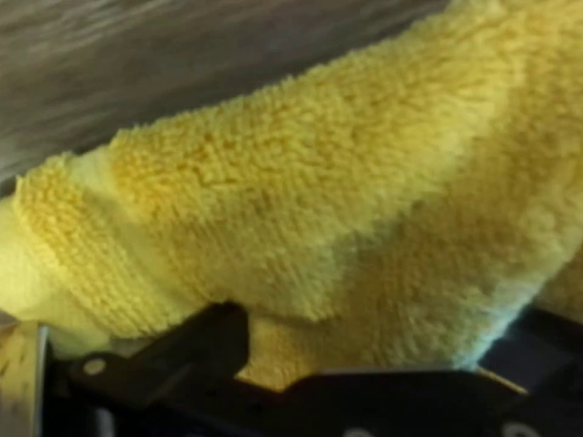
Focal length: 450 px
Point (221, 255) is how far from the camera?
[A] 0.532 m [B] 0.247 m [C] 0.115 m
[C] 0.115 m
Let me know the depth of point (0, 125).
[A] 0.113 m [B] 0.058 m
[A] 0.113 m
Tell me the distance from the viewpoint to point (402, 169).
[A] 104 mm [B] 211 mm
[A] 104 mm
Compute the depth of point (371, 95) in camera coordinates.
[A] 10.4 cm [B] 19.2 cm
[A] 10.4 cm
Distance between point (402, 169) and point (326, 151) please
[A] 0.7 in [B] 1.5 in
[A] 0.7 in
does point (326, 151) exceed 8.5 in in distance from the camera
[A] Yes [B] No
[B] No
